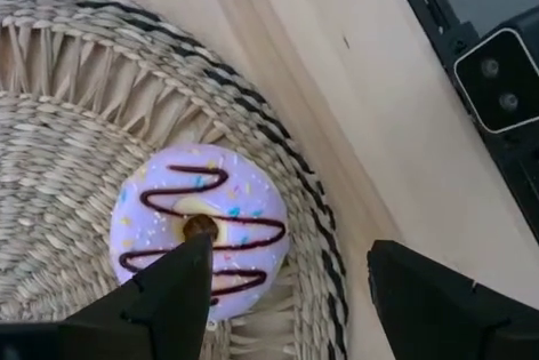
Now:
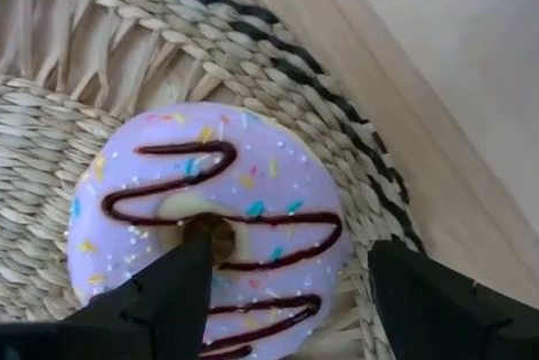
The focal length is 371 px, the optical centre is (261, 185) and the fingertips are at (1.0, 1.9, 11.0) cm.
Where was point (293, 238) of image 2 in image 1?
[254, 233]
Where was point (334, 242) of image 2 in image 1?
[278, 239]
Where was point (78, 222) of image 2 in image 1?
[122, 205]
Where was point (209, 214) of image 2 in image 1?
[204, 215]
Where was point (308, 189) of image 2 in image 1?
[267, 204]
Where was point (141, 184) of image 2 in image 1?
[167, 187]
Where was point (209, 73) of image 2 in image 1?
[217, 127]
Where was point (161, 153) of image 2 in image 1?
[182, 170]
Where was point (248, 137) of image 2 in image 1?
[236, 169]
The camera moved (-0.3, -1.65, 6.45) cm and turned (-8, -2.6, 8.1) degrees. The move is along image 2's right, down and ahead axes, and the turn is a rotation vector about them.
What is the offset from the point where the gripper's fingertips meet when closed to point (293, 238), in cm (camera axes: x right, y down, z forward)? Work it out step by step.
Same point in image 1: (254, 233)
Lens distortion: small
With the camera's turn undone = (254, 233) rotated by (8, 2.6, -8.1) degrees = (274, 180)
Parallax in y = 180 - 238 = -58 px
Pixels from centre = 180 - 185 = -5 px
Depth = (focal length × move down - pixels from centre × move ahead) / parallax = (371 × (-1.65) - (-5) × 6.45) / (-58) = (-612.15 - (-32.25)) / (-58) = -579.9 / (-58) = 10.0 cm
Right of the camera = (x - centre x) × depth / focal length = (293 - 261) × 10.0 / 371 = 0.9 cm
Down from the camera = (y - centre y) × depth / focal length = (238 - 185) × 10.0 / 371 = 1.4 cm
Offset = (right, down, depth) - fingertips = (0.9, 1.4, 10.0) - (1.0, 1.9, 11.0) = (-0.1, -0.5, -1.0) cm
Between the fingers? yes
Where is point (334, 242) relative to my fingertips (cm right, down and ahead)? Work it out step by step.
Same point in image 1: (278, 239)
Lens distortion: small
With the camera's turn undone = (278, 239) rotated by (8, 2.6, -8.1) degrees = (298, 183)
Parallax in y = 183 - 242 = -59 px
Pixels from centre = 183 - 185 = -2 px
Depth = (focal length × move down - pixels from centre × move ahead) / parallax = (371 × (-1.65) - (-2) × 6.45) / (-59) = (-612.15 - (-12.9)) / (-59) = -599.25 / (-59) = 10.2 cm
Right of the camera = (x - centre x) × depth / focal length = (334 - 261) × 10.2 / 371 = 2.0 cm
Down from the camera = (y - centre y) × depth / focal length = (242 - 185) × 10.2 / 371 = 1.6 cm
Offset = (right, down, depth) - fingertips = (2.0, 1.6, 10.2) - (1.0, 1.9, 11.0) = (1.0, -0.3, -0.8) cm
Between the fingers? yes
